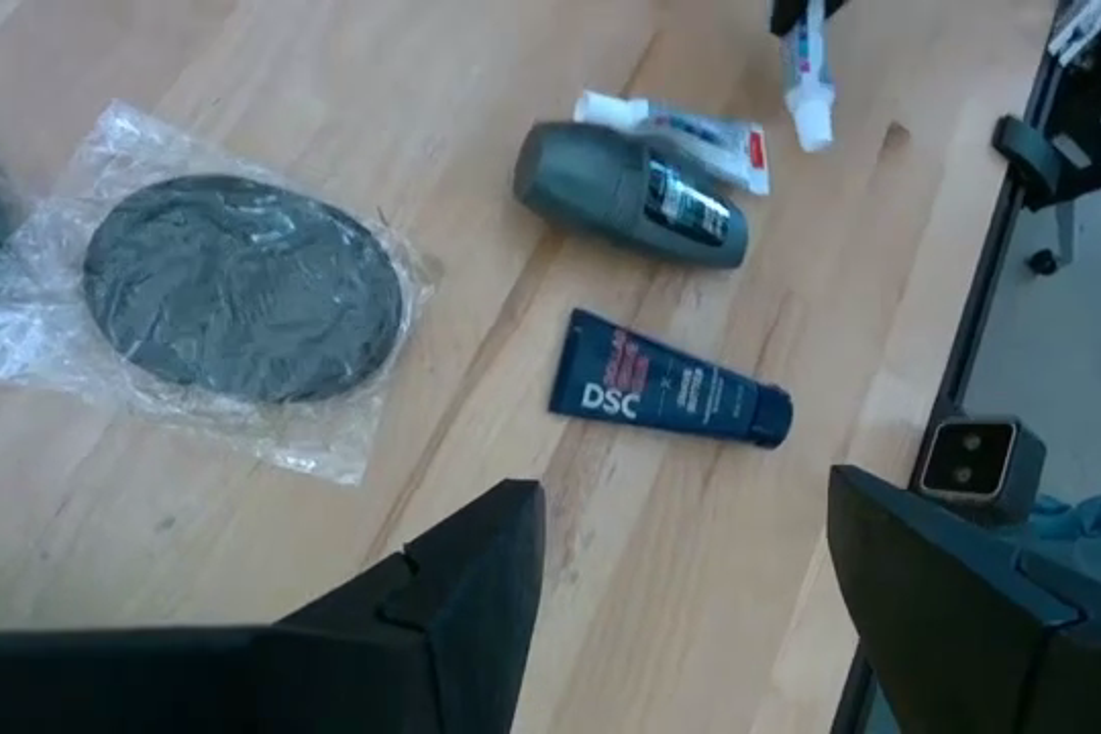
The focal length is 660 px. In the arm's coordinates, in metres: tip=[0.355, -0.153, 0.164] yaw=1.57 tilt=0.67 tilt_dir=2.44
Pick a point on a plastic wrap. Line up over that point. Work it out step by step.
Plastic wrap: pixel (192, 296)
Where the gripper would land: (451, 478)
Offset right in the image ~ -0.091 m
Offset up in the image ~ 0.062 m
Image right, in the arm's axes = (cos(yaw), sin(yaw)) = (cos(1.57), sin(1.57)) = (0.001, 1.000)
Image up, in the arm's axes = (-sin(yaw), cos(yaw)) = (-1.000, 0.001)
Move = offset right * image right + offset up * image up = -0.091 * (0.001, 1.000) + 0.062 * (-1.000, 0.001) = (-0.062, -0.091) m
Goal = tip + move = (0.355, -0.153) + (-0.062, -0.091) = (0.293, -0.244) m
Length of the move = sqrt((-0.062)**2 + (-0.091)**2) = 0.110 m
Already lined up (within 0.02 m)? 0.110 >= 0.02, so no
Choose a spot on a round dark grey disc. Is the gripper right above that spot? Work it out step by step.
Round dark grey disc: pixel (241, 286)
Where the gripper would land: (451, 478)
Offset right in the image ~ -0.077 m
Offset up in the image ~ 0.067 m
Image right, in the arm's axes = (cos(yaw), sin(yaw)) = (cos(1.57), sin(1.57)) = (0.001, 1.000)
Image up, in the arm's axes = (-sin(yaw), cos(yaw)) = (-1.000, 0.001)
Move = offset right * image right + offset up * image up = -0.077 * (0.001, 1.000) + 0.067 * (-1.000, 0.001) = (-0.067, -0.077) m
Goal = tip + move = (0.355, -0.153) + (-0.067, -0.077) = (0.288, -0.230) m
Length of the move = sqrt((-0.067)**2 + (-0.077)**2) = 0.102 m
Lined up (within 0.02 m)? 0.102 >= 0.02, so no
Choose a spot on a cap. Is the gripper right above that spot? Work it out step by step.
Cap: pixel (771, 418)
Where the gripper would land: (451, 478)
Offset right in the image ~ 0.130 m
Offset up in the image ~ 0.026 m
Image right, in the arm's axes = (cos(yaw), sin(yaw)) = (cos(1.57), sin(1.57)) = (0.001, 1.000)
Image up, in the arm's axes = (-sin(yaw), cos(yaw)) = (-1.000, 0.001)
Move = offset right * image right + offset up * image up = 0.130 * (0.001, 1.000) + 0.026 * (-1.000, 0.001) = (-0.026, 0.130) m
Goal = tip + move = (0.355, -0.153) + (-0.026, 0.130) = (0.329, -0.023) m
Length of the move = sqrt((-0.026)**2 + 0.130**2) = 0.133 m
Lined up (within 0.02 m)? 0.133 >= 0.02, so no
